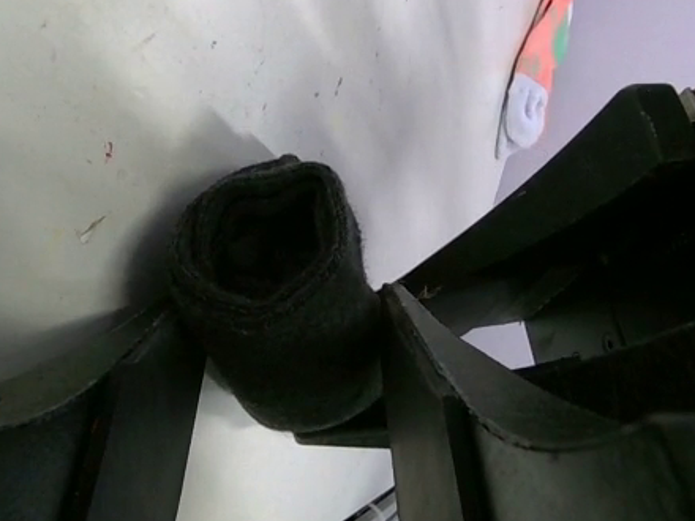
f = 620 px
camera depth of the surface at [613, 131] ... 5.2 in
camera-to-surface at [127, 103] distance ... 4.3 in
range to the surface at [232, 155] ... 5.9 in
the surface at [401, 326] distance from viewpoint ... 4.5 in
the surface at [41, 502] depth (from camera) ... 2.5 in
